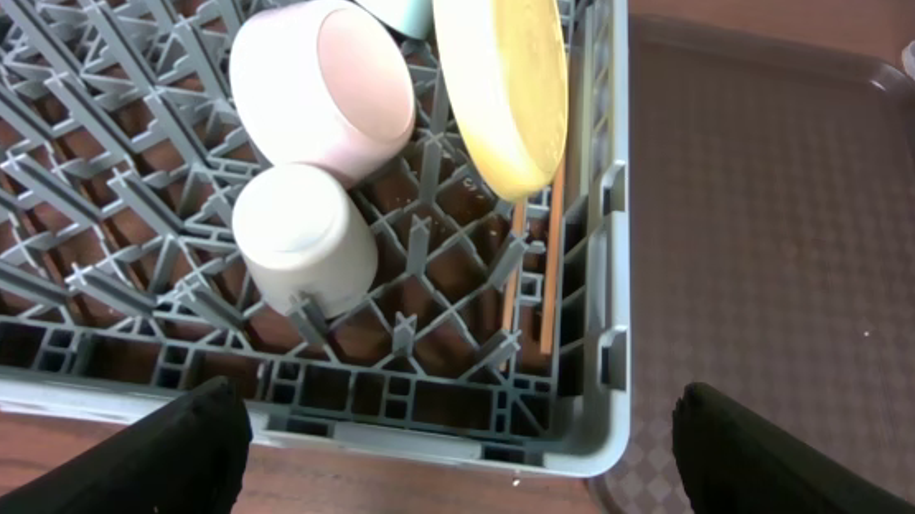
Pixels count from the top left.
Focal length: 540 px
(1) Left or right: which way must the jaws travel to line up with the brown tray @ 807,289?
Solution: Right
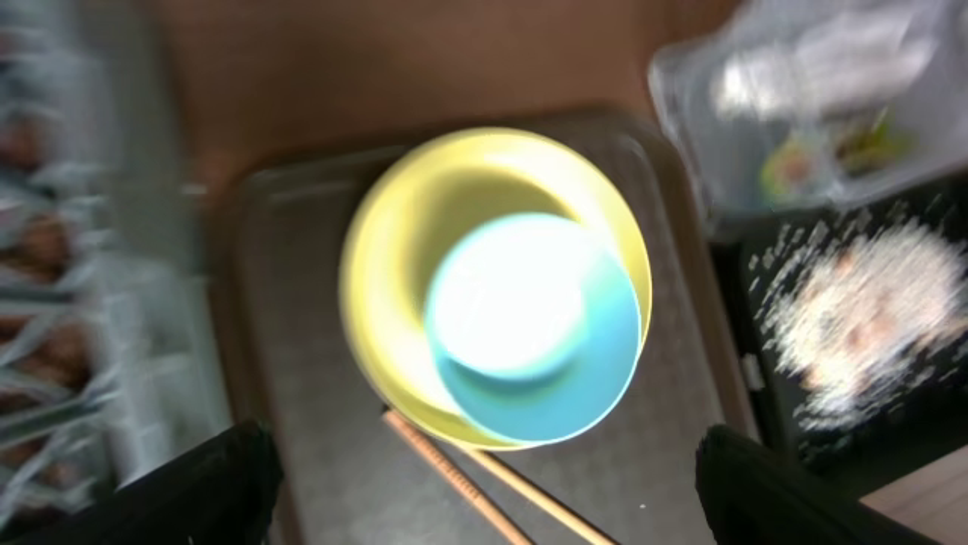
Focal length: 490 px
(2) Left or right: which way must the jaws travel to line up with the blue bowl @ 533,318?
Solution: Right
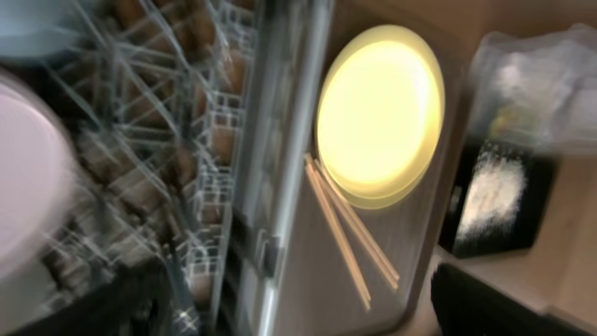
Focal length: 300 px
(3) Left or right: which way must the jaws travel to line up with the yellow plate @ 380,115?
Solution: Right
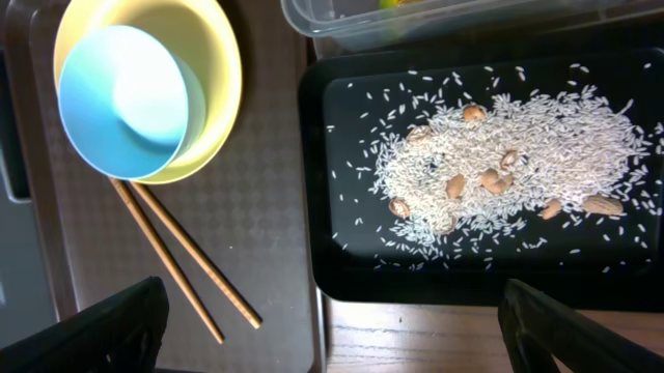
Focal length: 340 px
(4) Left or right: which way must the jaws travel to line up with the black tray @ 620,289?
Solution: Right
